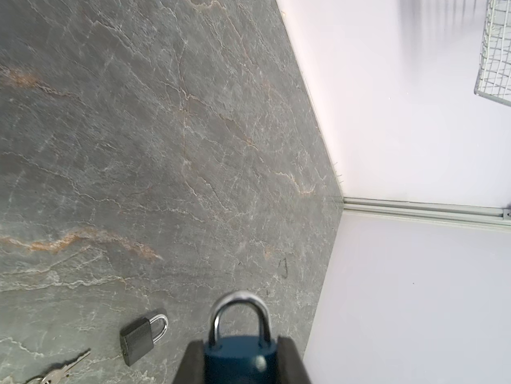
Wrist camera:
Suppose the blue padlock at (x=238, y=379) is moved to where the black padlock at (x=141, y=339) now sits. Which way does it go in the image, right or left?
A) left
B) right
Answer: A
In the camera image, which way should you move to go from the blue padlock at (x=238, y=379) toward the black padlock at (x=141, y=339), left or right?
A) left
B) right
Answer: A
